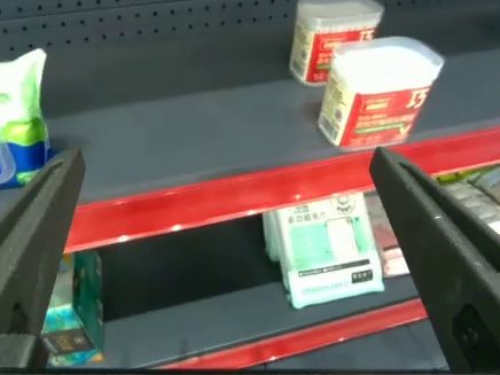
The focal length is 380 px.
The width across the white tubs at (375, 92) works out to 3.3 in.
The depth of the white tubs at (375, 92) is 12.3 in.
